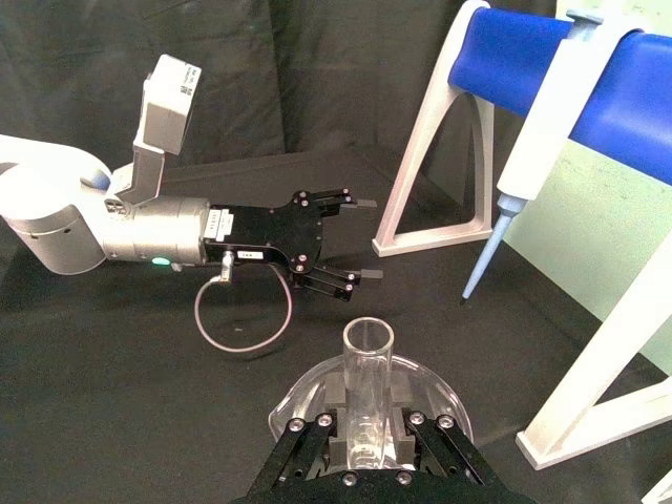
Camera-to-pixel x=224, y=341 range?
The scene depth at pixel x=224, y=341 is 0.393 metres.
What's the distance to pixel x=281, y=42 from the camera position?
The camera is separated from pixel x=281, y=42 by 0.671 metres.
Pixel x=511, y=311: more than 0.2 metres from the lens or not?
Yes
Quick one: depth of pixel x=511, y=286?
Pixel x=511, y=286 has a depth from the camera of 0.467 metres.
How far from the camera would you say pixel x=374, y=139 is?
The scene depth at pixel x=374, y=139 is 0.816 metres.
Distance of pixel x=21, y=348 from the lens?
The distance from the camera to pixel x=21, y=348 is 0.383 metres.
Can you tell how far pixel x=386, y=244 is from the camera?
The depth of pixel x=386, y=244 is 0.509 metres.
